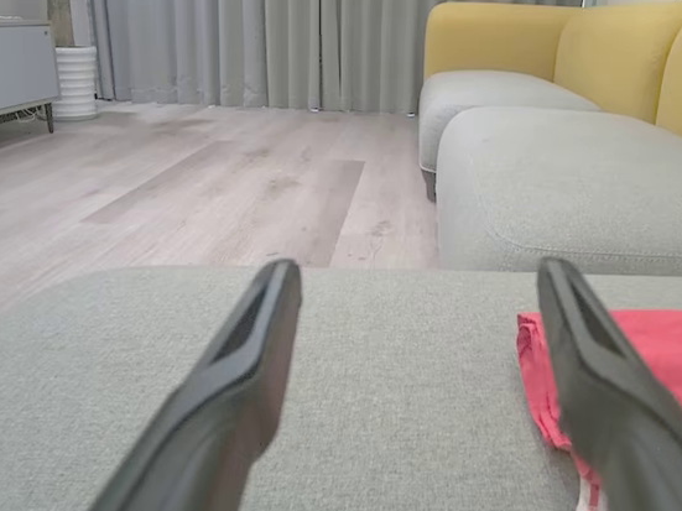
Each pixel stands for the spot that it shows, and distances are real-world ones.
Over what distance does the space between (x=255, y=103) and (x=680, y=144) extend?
2.97 meters

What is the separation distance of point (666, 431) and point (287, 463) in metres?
0.23

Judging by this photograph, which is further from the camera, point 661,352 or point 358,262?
point 358,262

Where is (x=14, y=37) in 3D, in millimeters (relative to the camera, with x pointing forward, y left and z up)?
(2542, 1318, 886)

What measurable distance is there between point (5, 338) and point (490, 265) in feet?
1.64

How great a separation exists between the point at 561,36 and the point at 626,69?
0.93 meters

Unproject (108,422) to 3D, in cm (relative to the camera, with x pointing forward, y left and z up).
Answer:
(32.0, 11.6, -8.4)

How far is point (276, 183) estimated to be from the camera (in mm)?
2141

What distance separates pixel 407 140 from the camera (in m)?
2.87

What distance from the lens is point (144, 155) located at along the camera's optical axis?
2536mm

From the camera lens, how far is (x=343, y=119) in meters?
3.38

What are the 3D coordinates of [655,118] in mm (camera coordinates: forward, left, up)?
(1639, -909, 399)

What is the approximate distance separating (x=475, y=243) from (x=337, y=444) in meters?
0.52

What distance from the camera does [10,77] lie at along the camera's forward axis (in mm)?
2534

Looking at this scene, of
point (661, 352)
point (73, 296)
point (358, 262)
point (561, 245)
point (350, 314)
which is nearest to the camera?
point (661, 352)

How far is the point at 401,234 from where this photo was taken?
1682 mm

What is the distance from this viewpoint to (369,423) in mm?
308

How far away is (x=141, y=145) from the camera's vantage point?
104.95 inches

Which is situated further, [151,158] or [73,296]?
[151,158]

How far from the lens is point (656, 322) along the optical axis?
32.1cm

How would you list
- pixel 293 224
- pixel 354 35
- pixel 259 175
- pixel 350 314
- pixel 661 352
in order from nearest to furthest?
1. pixel 661 352
2. pixel 350 314
3. pixel 293 224
4. pixel 259 175
5. pixel 354 35

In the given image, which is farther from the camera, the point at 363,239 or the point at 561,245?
the point at 363,239

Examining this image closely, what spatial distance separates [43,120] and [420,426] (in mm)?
3260
